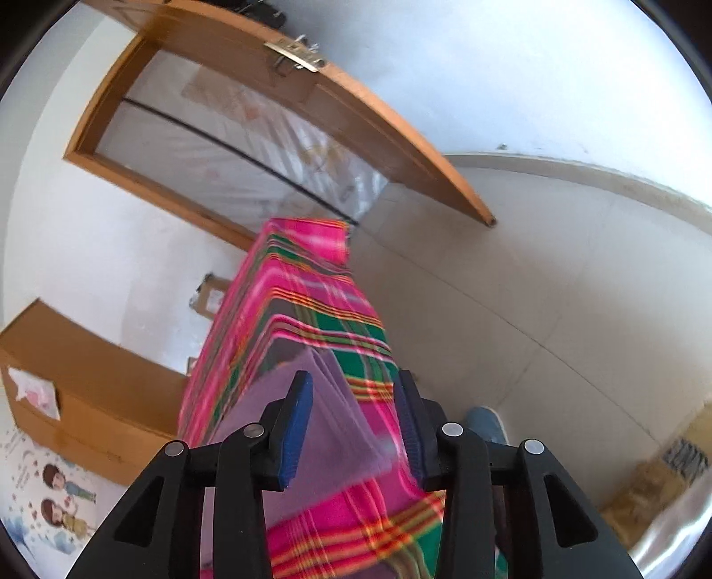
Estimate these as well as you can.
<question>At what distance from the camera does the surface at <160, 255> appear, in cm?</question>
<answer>The distance between the lens and the surface at <160, 255> is 112.3 cm.</answer>
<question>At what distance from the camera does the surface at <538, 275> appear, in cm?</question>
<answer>The distance between the lens and the surface at <538, 275> is 39.9 cm.</answer>
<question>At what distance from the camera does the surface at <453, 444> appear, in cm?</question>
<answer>The distance between the lens and the surface at <453, 444> is 6.9 cm.</answer>
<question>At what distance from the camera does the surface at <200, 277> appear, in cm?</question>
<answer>The distance between the lens and the surface at <200, 277> is 125.1 cm.</answer>
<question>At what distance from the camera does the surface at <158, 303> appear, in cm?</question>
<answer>The distance between the lens and the surface at <158, 303> is 122.2 cm.</answer>
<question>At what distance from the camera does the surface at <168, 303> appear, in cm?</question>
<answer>The distance between the lens and the surface at <168, 303> is 124.2 cm.</answer>
